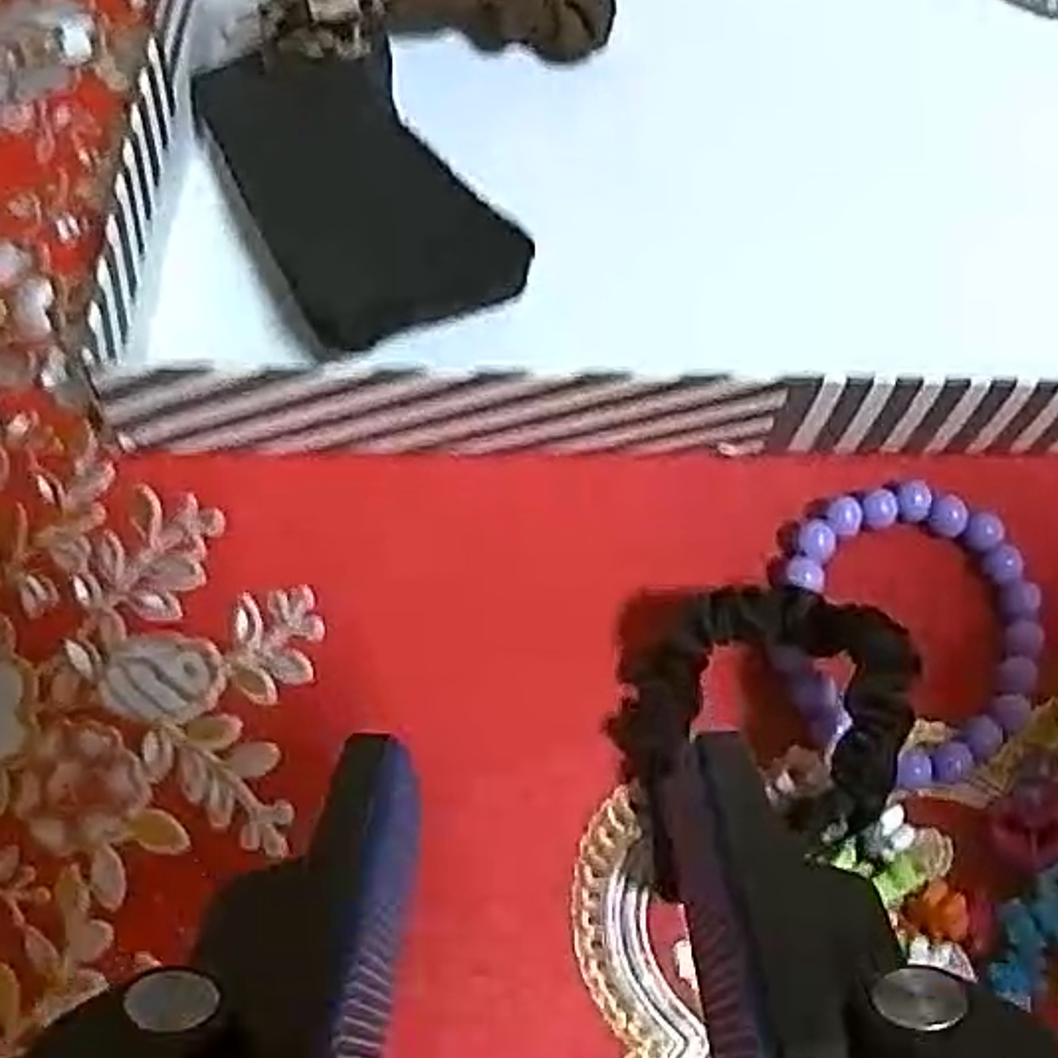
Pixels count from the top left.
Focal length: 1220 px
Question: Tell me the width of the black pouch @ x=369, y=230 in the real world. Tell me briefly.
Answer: Width-wise, the black pouch @ x=369, y=230 comes in at 45mm.

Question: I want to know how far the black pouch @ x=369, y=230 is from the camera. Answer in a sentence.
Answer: The distance between the lens and the black pouch @ x=369, y=230 is 270mm.

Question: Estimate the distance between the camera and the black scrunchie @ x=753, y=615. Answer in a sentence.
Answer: The estimated depth of the black scrunchie @ x=753, y=615 from the camera is 241mm.

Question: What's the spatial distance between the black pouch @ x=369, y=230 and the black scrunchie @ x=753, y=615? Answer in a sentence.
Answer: The black pouch @ x=369, y=230 and the black scrunchie @ x=753, y=615 sit about 120mm from each other.

